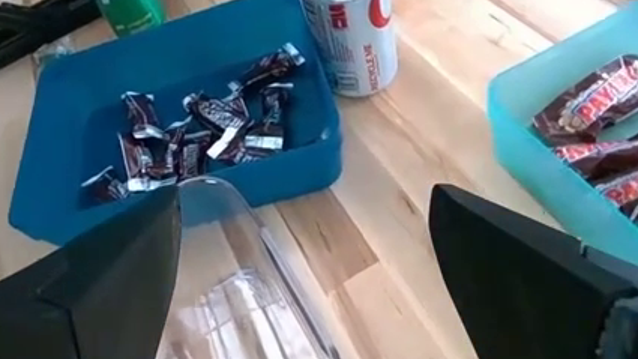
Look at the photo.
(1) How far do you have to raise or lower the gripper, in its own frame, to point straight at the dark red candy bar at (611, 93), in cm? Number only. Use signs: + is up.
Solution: -4.1
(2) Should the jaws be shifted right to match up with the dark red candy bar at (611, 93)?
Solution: yes
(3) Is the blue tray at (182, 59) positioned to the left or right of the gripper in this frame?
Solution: left
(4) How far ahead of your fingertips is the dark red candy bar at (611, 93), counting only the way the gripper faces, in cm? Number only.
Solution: 21.6
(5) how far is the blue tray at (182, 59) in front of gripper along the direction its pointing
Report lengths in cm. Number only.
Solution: 36.9
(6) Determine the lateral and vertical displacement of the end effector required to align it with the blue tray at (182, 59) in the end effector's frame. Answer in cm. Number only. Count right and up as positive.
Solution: (-9.3, -5.4)
